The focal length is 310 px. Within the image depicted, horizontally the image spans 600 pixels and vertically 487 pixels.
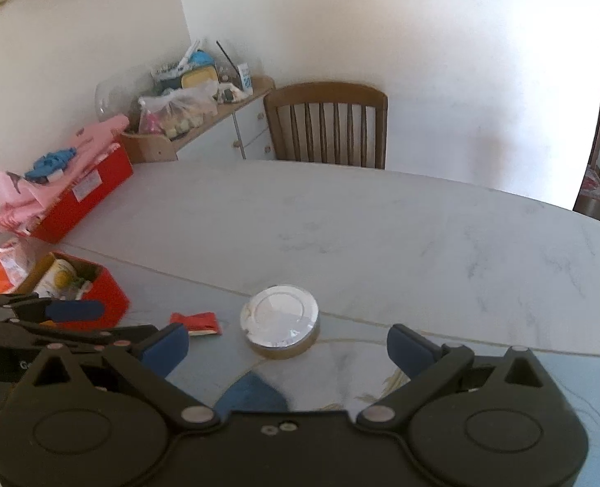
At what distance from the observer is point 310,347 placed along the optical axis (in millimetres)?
280

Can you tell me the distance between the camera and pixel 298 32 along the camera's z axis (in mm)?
922

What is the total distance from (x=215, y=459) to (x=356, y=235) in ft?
1.198

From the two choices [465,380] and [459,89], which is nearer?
[465,380]

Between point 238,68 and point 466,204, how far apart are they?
90.0 centimetres

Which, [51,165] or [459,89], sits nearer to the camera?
[51,165]

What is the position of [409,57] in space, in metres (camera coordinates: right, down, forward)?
(0.376, -0.635, 0.858)

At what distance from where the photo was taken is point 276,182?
0.521 m

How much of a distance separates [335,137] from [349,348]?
0.974 metres

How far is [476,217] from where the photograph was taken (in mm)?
388

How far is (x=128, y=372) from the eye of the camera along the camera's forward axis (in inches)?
2.55

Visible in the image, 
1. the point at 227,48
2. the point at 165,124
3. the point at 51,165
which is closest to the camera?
the point at 51,165

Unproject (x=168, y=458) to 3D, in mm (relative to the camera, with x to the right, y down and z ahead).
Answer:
(-23, 37, 40)

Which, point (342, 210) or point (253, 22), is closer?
point (342, 210)

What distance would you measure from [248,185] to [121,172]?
14.56 inches

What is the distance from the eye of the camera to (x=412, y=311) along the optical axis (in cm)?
29.4

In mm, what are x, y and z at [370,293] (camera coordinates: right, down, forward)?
(76, 54, 320)

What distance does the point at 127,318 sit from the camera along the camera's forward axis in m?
0.333

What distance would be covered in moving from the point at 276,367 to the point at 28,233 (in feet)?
1.573

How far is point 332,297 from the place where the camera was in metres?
0.324

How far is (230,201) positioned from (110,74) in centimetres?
72.0

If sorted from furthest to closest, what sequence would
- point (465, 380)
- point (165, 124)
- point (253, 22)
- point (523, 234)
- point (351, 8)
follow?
point (253, 22) > point (351, 8) > point (165, 124) > point (523, 234) > point (465, 380)

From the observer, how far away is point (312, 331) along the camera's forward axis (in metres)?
0.276
